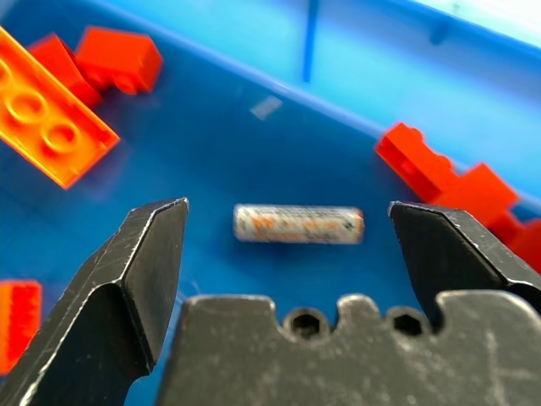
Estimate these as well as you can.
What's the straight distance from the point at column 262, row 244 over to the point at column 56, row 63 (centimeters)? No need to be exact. 12 cm
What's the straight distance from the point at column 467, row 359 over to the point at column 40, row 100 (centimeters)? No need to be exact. 16 cm
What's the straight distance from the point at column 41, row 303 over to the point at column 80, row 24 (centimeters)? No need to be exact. 13 cm
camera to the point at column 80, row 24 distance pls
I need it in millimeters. 167 mm
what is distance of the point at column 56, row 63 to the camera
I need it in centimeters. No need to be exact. 15 cm
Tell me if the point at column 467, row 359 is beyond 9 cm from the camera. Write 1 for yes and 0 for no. 0
